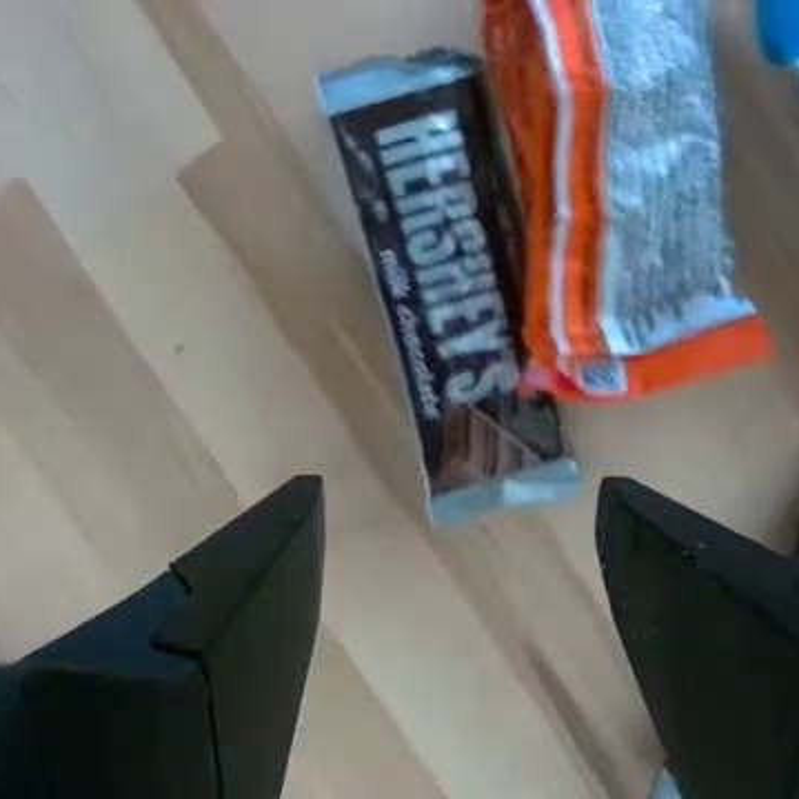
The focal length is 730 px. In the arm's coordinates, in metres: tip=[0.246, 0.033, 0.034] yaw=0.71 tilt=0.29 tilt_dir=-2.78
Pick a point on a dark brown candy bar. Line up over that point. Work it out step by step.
Dark brown candy bar: pixel (407, 103)
Spot straight below the gripper: (509, 454)
Gap right in the image ≈ -0.019 m
Gap up in the image ≈ 0.062 m
Image right, in the arm's axes = (cos(yaw), sin(yaw)) = (cos(0.71), sin(0.71)) = (0.758, 0.652)
Image up, in the arm's axes = (-sin(yaw), cos(yaw)) = (-0.652, 0.758)
Move = gap right × image right + gap up × image up = -0.019 × (0.758, 0.652) + 0.062 × (-0.652, 0.758) = (-0.055, 0.035) m
Target = tip + move = (0.246, 0.033) + (-0.055, 0.035) = (0.191, 0.068) m
Length of the move = √((-0.055)² + 0.035²) = 0.065 m
Already lined up (within 0.02 m)? 0.065 ≥ 0.02, so no
